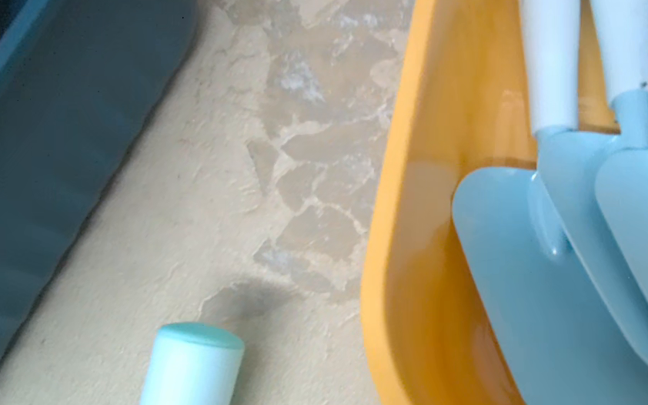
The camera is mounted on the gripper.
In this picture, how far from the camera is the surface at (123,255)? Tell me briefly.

The distance from the camera to the surface at (123,255) is 228 millimeters.

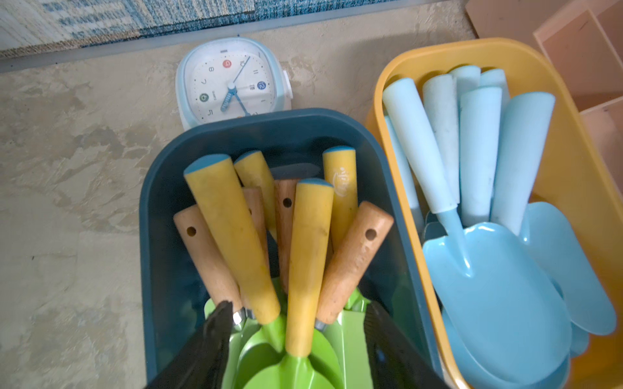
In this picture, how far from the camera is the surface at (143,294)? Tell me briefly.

The distance from the camera to the surface at (143,294) is 120 millimeters.

